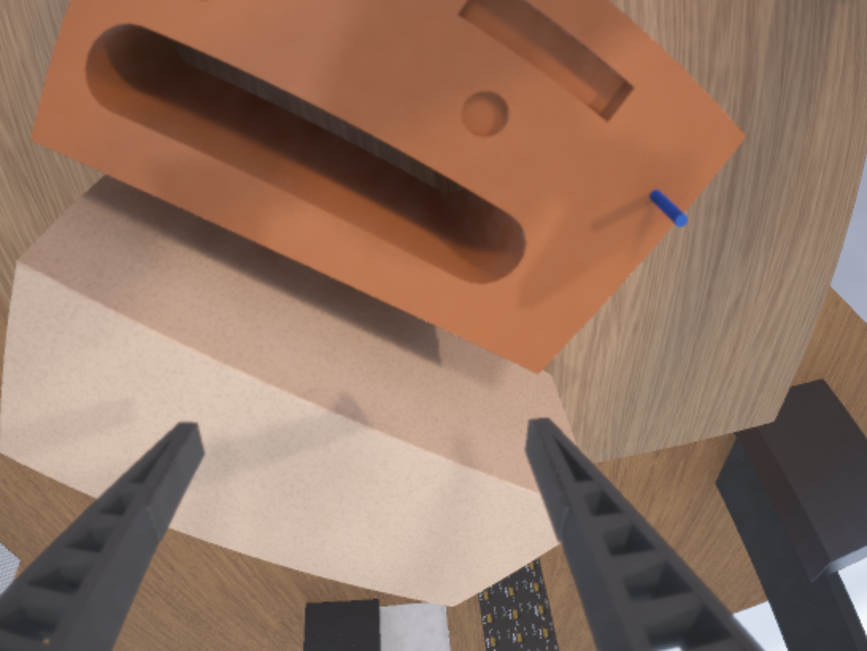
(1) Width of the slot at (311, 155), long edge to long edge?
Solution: About 3 cm.
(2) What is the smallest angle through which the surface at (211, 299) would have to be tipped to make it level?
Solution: About 90 deg.
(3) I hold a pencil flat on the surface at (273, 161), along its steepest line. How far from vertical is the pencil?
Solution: About 0 deg.
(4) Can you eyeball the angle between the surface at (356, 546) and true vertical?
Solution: About 90 deg.
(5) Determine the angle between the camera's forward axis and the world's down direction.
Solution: About 38 deg.
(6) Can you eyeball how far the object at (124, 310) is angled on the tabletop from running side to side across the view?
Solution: About 37 deg.
